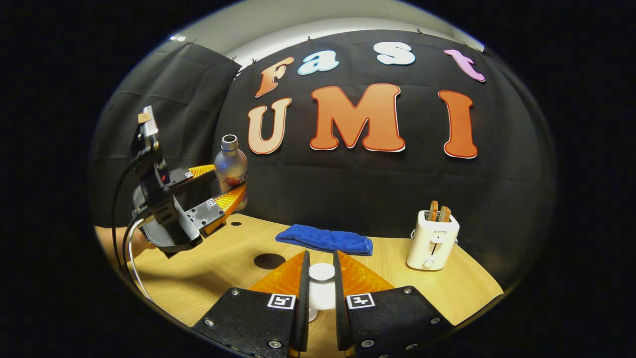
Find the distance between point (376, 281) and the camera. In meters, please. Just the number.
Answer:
0.086
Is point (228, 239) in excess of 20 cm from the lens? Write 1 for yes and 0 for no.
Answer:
1
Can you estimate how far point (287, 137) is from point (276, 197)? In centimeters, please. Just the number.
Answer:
32.2
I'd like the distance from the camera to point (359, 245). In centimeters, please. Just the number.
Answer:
47.3
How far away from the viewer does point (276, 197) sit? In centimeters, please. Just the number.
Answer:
73.6
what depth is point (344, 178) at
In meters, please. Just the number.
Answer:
0.593
